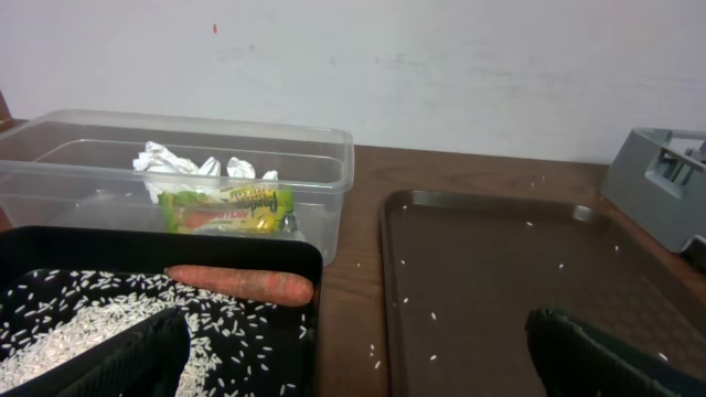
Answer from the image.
Which is further off, the orange carrot stick seen at (238, 283) or the spot at pixel (506, 199)? Use a full sentence. -> For the orange carrot stick seen at (238, 283) versus the spot at pixel (506, 199), the deeper object is the spot at pixel (506, 199).
What distance separates the orange carrot stick seen at (238, 283) from the yellow-green wrapper seen at (225, 207)? Use a full sentence. -> The estimated distance from the yellow-green wrapper seen at (225, 207) to the orange carrot stick seen at (238, 283) is 2.8 in.
Is the spot at pixel (181, 163) or is the yellow-green wrapper seen at (225, 207) the farther one from the camera? Use a full sentence. -> Given the spot at pixel (181, 163) and the yellow-green wrapper seen at (225, 207), the farther one from the lens is the spot at pixel (181, 163).
Is the spot at pixel (524, 197) further back in the scene than the spot at pixel (366, 290)? (Y/N) -> Y.
For this photo, is the spot at pixel (261, 297) or the spot at pixel (673, 293) closer to the camera? Use a full sentence. -> Of the two, the spot at pixel (261, 297) and the spot at pixel (673, 293), the one nearest the camera is the spot at pixel (261, 297).
Distance, the spot at pixel (261, 297) to the spot at pixel (506, 199)? Use a full sentence. -> In the real scene, the spot at pixel (261, 297) and the spot at pixel (506, 199) are separated by 13.6 in, point to point.
